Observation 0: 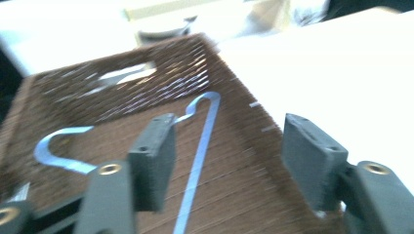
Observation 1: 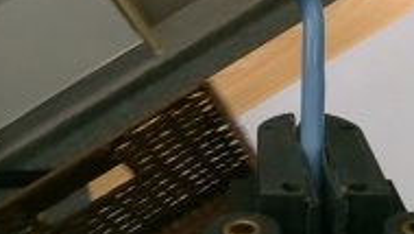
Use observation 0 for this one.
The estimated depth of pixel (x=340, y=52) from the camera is 48.4cm.
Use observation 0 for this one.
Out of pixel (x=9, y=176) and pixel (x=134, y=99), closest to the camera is pixel (x=9, y=176).
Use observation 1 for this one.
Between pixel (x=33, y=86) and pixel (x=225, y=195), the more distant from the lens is pixel (x=33, y=86).
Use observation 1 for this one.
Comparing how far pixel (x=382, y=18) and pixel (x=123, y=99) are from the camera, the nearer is pixel (x=382, y=18).
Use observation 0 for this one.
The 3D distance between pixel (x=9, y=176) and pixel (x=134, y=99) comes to 19.8cm.
